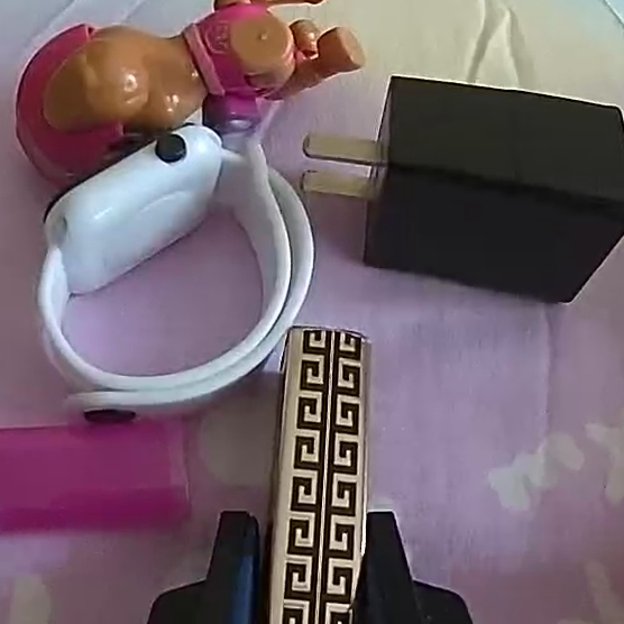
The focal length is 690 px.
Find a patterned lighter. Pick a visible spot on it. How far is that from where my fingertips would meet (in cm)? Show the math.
Where the fingertips would meet: pixel (296, 538), depth ≈ 13.1 cm
Patterned lighter: pixel (320, 485), depth ≈ 11.1 cm
Forward = object depth - fingertip depth = 11.1 - 13.1 = -2.0 cm
Right of the fingertips ≈ 0.4 cm
Down from the fingertips ≈ -1.4 cm
Straight-line distance = √(forward² + right² + down²) = √((-2.0)² + 0.4² + (-1.4)²) = 2.5 cm
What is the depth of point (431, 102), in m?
0.127
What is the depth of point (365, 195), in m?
0.151
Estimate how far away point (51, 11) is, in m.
0.175
